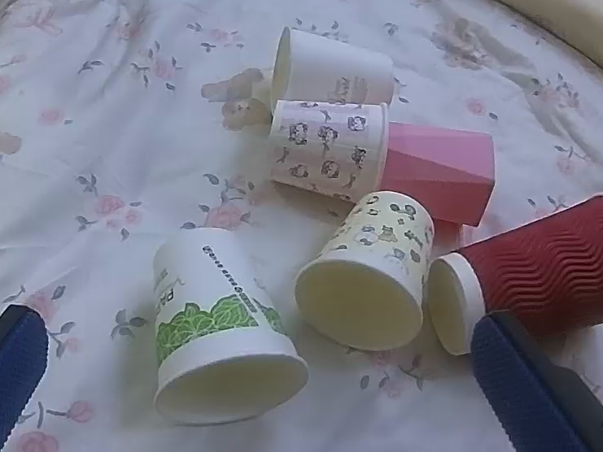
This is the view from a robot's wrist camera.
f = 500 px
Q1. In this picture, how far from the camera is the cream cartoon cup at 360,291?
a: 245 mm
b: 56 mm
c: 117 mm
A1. a

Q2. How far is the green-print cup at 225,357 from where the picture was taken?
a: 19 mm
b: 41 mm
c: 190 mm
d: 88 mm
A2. c

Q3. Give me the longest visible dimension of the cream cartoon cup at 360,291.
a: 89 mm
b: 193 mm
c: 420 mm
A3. a

